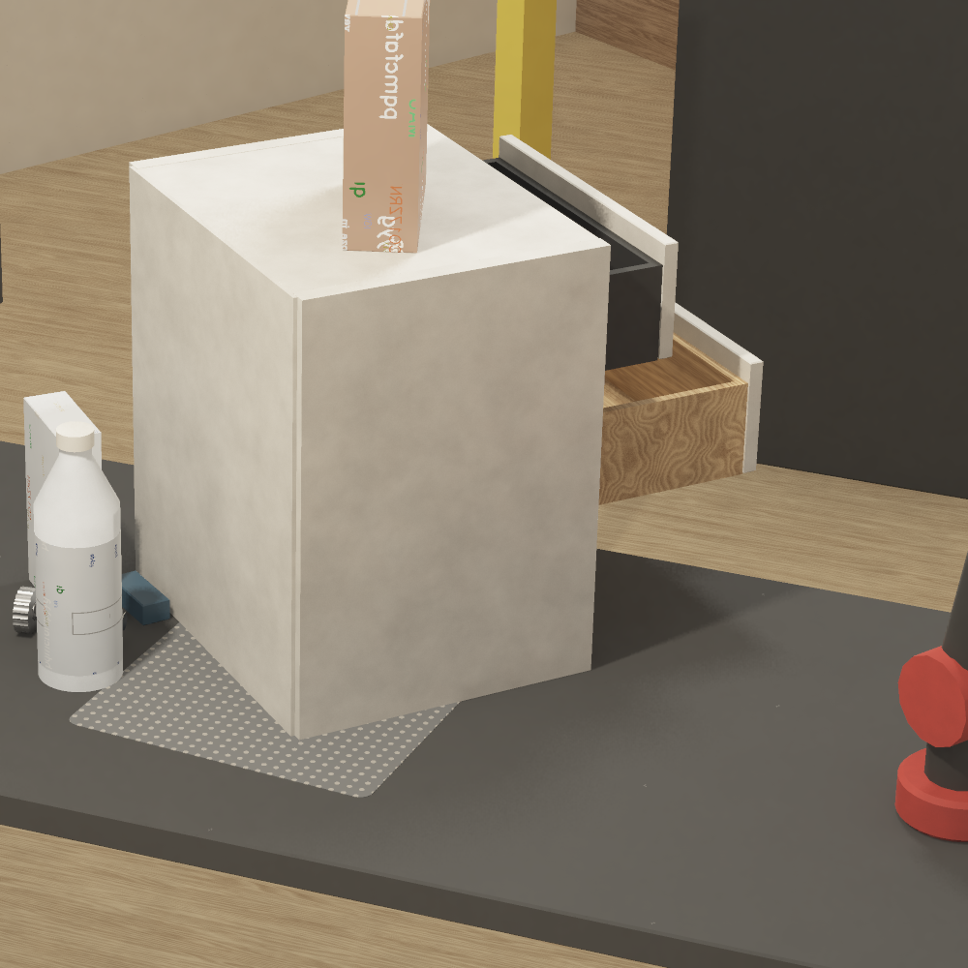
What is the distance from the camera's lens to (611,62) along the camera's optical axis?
265.39 inches

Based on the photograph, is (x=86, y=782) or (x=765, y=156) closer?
(x=86, y=782)

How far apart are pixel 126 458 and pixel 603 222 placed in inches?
90.39

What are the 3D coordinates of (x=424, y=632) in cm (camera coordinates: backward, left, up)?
(-281.1, 4.7, -11.8)

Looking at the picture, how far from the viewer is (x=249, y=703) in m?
2.84

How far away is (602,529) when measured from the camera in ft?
16.16

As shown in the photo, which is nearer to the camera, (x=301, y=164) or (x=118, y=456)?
(x=301, y=164)

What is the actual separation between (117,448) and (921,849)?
8.586 feet

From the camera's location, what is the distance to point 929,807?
2674 mm

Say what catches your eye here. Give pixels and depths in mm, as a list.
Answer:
- box [384, 124]: 2679 mm
- block [143, 599]: 2959 mm

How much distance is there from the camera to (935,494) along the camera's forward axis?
506.1 centimetres

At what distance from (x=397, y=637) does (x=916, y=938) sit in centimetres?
49.5

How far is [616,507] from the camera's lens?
499.2 centimetres

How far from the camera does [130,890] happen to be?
405.3 centimetres

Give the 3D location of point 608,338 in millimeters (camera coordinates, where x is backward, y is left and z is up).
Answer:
(-2817, -99, 116)

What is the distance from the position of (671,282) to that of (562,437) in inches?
6.01

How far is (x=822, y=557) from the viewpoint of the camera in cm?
487.0

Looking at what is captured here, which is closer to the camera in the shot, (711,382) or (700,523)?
(711,382)
